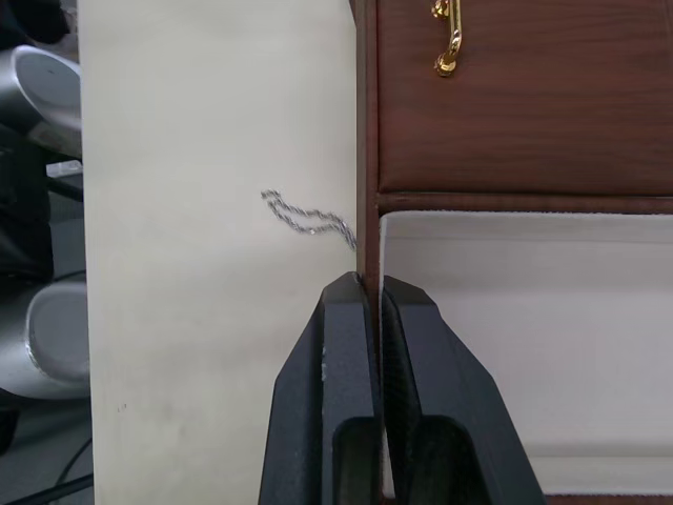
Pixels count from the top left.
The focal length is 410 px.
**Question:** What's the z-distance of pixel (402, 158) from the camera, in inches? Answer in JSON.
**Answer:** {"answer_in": 3.5}

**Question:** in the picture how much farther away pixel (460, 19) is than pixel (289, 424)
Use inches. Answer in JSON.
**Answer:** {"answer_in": 1.4}

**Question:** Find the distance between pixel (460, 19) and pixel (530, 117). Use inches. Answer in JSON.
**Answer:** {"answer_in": 1.1}

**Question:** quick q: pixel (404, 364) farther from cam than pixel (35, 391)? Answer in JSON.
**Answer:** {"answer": false}

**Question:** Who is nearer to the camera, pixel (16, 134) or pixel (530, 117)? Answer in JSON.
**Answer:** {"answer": "pixel (530, 117)"}

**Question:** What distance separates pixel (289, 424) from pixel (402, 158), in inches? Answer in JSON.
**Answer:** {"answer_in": 2.2}

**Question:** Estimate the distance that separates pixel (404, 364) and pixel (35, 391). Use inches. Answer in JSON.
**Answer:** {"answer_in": 13.2}

